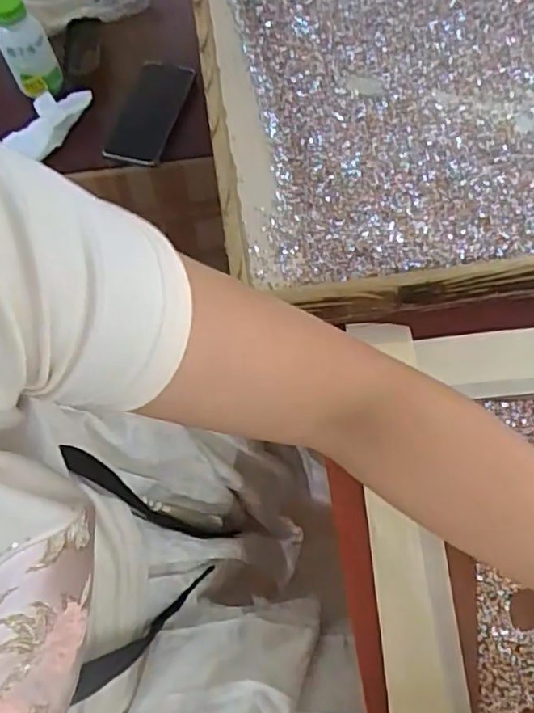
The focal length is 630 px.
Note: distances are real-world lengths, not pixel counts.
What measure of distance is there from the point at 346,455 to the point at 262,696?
245 millimetres

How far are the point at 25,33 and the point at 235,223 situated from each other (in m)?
0.45

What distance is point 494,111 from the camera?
0.57 m

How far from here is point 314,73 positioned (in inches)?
23.20

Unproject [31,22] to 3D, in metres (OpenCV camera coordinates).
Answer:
(-0.284, -0.404, 0.751)

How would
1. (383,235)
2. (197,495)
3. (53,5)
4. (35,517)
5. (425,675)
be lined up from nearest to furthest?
1. (35,517)
2. (425,675)
3. (383,235)
4. (197,495)
5. (53,5)

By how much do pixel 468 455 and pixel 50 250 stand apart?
0.750 ft

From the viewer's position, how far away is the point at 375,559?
430 mm

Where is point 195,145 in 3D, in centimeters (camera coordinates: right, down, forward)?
(-8.9, -26.3, 78.2)

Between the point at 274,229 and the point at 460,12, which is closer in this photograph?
the point at 274,229

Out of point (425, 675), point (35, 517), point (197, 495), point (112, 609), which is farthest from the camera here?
point (197, 495)

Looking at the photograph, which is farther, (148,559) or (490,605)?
(148,559)

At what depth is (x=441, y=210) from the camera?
0.53m

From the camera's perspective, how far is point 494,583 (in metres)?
0.42

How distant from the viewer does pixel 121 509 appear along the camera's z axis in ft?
1.62

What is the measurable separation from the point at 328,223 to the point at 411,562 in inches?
10.73

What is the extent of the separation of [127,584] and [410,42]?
547 millimetres

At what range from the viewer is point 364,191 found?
53.8 cm

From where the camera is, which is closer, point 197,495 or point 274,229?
point 274,229

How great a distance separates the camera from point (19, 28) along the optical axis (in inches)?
28.38

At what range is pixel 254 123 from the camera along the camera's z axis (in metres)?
0.57

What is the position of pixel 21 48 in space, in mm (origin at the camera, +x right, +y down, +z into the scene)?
(-291, -364, 735)

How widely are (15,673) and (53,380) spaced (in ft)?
0.48
